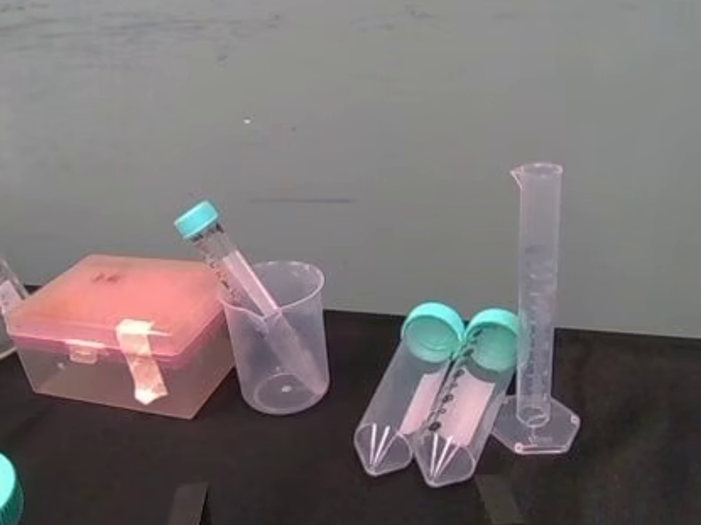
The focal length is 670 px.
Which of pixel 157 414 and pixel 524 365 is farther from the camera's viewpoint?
pixel 157 414

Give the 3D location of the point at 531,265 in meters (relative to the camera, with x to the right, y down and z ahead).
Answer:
(0.076, 0.001, 0.289)

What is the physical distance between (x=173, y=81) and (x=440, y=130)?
289mm

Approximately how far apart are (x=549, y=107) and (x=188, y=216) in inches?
15.01

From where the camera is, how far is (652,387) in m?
0.352

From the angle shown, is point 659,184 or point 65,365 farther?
point 659,184

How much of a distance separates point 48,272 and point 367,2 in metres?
0.582

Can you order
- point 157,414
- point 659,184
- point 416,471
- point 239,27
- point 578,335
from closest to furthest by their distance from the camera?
point 416,471 < point 157,414 < point 578,335 < point 659,184 < point 239,27

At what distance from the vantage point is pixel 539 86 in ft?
1.932

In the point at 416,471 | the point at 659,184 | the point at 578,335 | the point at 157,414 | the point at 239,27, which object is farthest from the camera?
the point at 239,27

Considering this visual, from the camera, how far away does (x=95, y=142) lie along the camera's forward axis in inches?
30.26

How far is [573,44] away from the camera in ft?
1.854

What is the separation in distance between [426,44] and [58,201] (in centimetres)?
51.2

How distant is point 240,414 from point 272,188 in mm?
397

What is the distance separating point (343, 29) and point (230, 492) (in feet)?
1.480

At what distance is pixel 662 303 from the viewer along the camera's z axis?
641 mm

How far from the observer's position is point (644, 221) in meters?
0.612

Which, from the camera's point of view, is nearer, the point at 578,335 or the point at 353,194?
the point at 578,335

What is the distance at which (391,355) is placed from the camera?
39.7 centimetres

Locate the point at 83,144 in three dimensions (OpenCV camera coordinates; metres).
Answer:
(-0.319, -0.142, 0.775)

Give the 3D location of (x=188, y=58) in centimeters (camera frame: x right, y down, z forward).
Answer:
(-16.9, -21.3, 68.2)

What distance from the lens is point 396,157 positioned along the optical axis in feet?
2.165

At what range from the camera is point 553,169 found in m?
0.277
